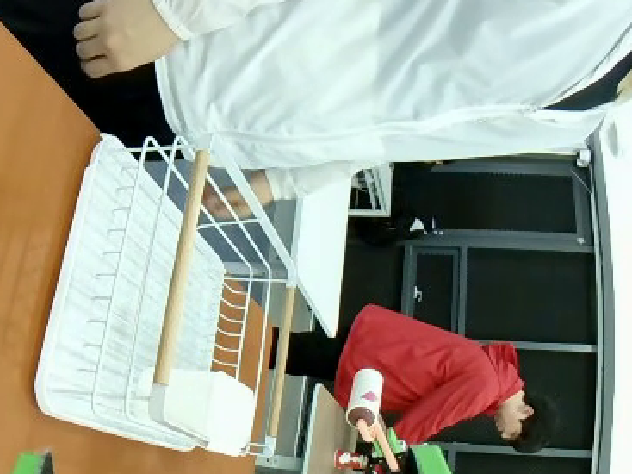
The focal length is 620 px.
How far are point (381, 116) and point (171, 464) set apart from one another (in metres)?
0.55

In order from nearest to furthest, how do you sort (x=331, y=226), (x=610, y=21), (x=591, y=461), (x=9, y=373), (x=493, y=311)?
(x=9, y=373) → (x=610, y=21) → (x=331, y=226) → (x=591, y=461) → (x=493, y=311)

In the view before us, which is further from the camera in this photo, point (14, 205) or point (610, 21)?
point (610, 21)

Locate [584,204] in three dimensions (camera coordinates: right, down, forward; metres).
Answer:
(1.562, -0.210, 3.407)

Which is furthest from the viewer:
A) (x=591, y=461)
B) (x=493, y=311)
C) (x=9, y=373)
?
(x=493, y=311)

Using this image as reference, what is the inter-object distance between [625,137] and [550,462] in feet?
6.26

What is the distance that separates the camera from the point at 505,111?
674 mm

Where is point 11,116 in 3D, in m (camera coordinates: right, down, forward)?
(-0.272, -0.115, 0.514)

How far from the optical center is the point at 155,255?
2.612 feet

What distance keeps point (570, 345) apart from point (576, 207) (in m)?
0.81

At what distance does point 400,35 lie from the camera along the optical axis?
0.67m

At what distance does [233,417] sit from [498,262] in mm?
2924

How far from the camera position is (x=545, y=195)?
137.24 inches

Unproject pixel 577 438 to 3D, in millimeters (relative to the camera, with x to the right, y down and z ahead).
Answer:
(1366, 985, 2895)

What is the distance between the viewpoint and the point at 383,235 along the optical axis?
3538mm

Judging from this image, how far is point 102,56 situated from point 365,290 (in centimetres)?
291.2

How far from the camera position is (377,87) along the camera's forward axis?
2.295ft

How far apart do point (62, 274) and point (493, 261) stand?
10.008ft

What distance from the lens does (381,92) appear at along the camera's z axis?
701 mm

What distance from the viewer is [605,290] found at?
10.275ft

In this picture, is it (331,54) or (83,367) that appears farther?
(331,54)

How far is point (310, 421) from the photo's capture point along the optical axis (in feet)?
5.91

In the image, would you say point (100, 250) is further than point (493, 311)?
No
